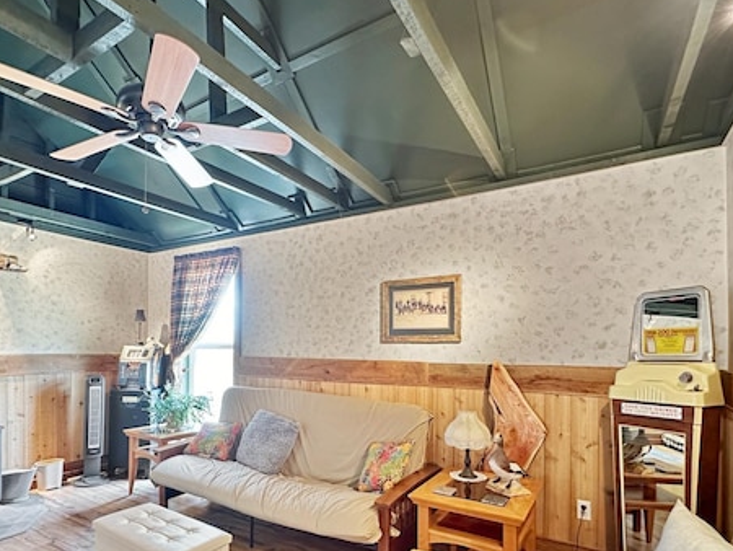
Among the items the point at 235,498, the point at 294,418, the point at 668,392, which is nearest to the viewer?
the point at 668,392

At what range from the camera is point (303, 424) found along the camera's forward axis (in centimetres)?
335

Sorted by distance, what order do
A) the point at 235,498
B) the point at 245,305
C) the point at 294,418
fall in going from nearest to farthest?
the point at 235,498
the point at 294,418
the point at 245,305

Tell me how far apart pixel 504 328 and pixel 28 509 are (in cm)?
410

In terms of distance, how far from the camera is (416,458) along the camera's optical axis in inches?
115

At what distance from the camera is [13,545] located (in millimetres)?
2535

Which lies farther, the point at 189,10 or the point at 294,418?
the point at 294,418

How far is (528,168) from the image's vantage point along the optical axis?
10.3 ft

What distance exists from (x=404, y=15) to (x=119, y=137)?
1.41m

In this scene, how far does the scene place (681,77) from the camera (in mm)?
2394

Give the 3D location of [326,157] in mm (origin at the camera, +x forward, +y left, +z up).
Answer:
(2647, 261, 689)

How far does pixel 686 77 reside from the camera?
239cm

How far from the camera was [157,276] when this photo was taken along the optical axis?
503 centimetres

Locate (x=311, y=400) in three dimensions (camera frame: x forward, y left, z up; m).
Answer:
(3.47, 0.47, -1.04)

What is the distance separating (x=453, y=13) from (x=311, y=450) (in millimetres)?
2912

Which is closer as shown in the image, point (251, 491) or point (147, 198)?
point (251, 491)

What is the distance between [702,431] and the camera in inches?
87.6

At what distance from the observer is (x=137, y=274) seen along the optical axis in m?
4.97

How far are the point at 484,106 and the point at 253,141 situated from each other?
1.47 meters

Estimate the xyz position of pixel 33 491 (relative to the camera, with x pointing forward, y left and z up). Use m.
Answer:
(3.56, 3.18, -2.06)

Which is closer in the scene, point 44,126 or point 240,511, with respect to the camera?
point 240,511

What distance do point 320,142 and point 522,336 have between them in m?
1.82

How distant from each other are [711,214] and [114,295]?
5.22m
